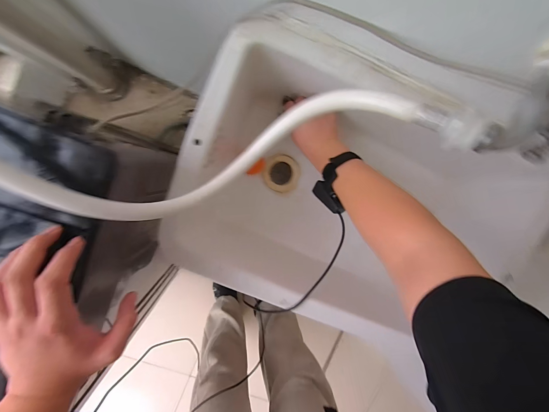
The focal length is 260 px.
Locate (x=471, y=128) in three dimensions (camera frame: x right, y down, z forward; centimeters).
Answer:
(15.2, -6.0, 20.1)

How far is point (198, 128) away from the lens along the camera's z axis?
398 millimetres

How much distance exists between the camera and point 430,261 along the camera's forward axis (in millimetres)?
274

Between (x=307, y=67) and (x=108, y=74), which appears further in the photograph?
(x=108, y=74)

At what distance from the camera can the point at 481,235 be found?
0.48 meters

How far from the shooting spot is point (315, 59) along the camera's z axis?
1.280 ft

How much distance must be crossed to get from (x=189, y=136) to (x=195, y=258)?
195 mm

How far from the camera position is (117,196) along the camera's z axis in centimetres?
35.4

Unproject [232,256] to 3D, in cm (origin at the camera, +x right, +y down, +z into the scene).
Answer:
(-9.3, 11.2, 57.6)

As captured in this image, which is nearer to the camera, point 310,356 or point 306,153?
point 306,153

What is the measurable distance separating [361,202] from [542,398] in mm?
244

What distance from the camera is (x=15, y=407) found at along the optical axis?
0.822ft

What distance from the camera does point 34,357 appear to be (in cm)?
24.7

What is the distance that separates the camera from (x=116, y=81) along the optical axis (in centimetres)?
110.8

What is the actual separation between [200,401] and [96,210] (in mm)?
665

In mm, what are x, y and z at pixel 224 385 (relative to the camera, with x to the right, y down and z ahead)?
(-140, 502, 729)

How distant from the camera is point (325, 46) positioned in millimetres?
378

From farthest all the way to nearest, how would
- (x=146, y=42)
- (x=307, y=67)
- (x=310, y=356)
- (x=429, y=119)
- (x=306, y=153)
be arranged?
(x=146, y=42)
(x=310, y=356)
(x=306, y=153)
(x=307, y=67)
(x=429, y=119)

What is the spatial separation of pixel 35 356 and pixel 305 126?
1.497 ft

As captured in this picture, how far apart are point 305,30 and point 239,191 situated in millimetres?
324

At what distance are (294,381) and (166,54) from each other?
4.126 feet

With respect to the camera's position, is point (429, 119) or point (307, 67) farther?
point (307, 67)

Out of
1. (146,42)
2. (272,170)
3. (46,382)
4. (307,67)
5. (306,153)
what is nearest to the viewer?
(46,382)
